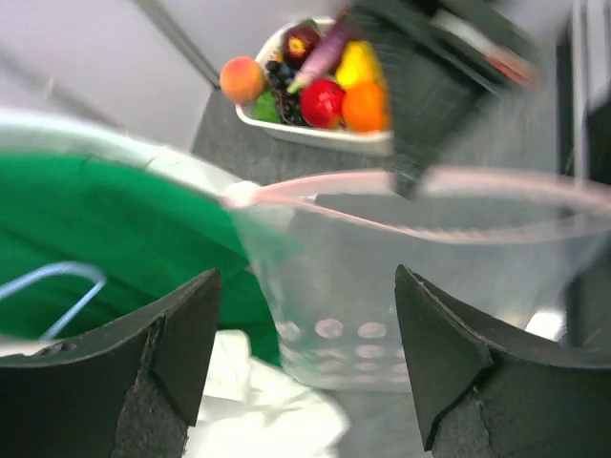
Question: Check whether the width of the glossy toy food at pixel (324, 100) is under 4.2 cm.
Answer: Nope.

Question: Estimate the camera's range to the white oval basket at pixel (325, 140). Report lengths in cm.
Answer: The depth is 62.3 cm.

